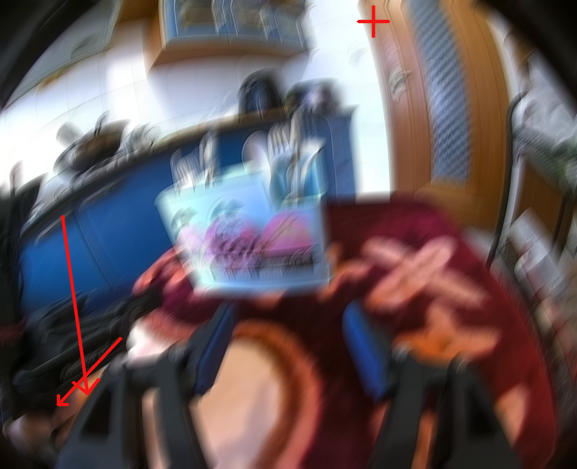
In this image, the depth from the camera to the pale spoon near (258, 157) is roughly 24 centimetres.
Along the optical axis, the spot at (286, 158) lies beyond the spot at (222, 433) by 11 centimetres.
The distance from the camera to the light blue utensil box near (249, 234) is 22 centimetres.
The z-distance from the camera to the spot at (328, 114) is 114 centimetres.
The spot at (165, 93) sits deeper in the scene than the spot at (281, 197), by 60 centimetres.
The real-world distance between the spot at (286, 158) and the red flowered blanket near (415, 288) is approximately 20 centimetres.
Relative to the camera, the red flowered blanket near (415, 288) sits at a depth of 21 centimetres.
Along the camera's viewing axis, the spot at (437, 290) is 20 centimetres out.
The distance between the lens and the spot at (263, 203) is 21 centimetres.
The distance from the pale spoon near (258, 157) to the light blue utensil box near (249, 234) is 9 centimetres.
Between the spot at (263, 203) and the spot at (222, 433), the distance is 20 centimetres.
